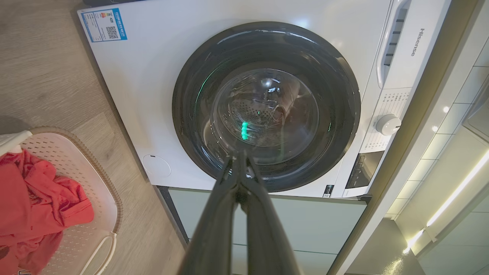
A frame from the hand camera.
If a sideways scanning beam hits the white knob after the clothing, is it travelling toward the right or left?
right
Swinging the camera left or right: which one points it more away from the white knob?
left
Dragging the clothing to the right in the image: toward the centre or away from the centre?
toward the centre
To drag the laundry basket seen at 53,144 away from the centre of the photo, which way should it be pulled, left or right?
left
